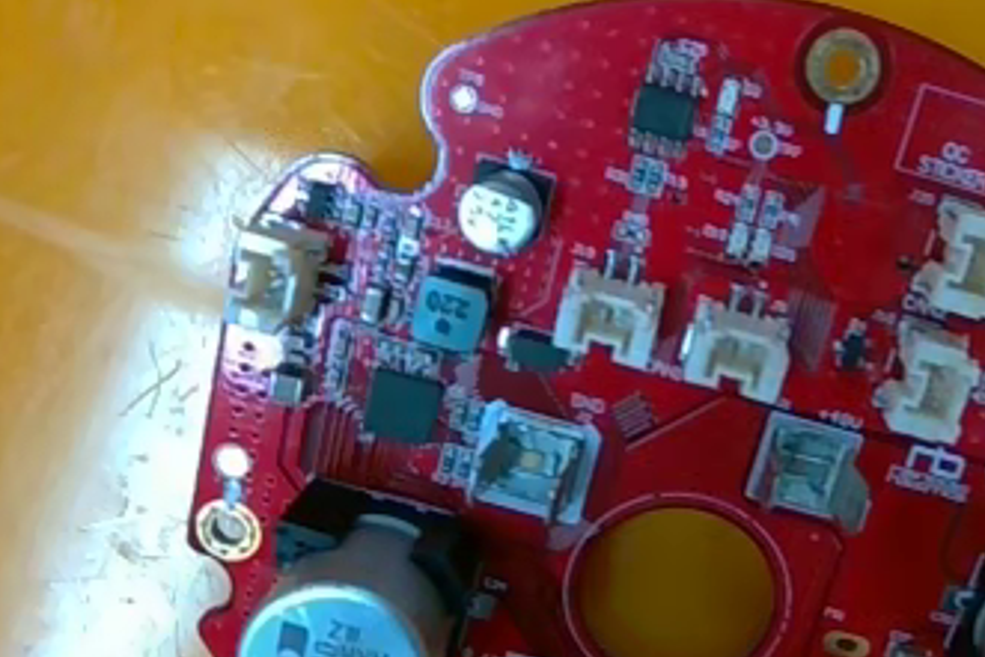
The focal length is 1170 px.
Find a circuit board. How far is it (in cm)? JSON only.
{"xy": [870, 310], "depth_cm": 10.1}
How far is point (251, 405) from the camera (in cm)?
10.5
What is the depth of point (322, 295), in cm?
10.1
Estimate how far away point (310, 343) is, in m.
0.103
